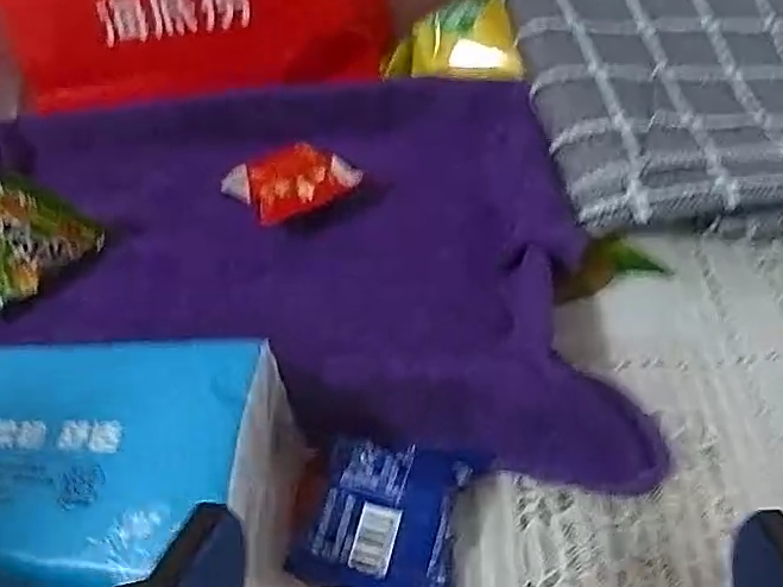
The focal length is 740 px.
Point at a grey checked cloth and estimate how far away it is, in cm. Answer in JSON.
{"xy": [726, 68], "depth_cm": 37.4}
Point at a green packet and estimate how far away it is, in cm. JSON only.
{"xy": [27, 234], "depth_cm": 29.9}
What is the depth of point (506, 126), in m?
0.362
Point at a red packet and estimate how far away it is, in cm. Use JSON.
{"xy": [297, 180], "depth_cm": 34.1}
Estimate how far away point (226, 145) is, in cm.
39.1
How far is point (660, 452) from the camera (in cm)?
25.0
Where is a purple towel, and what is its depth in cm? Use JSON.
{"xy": [403, 309], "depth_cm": 30.7}
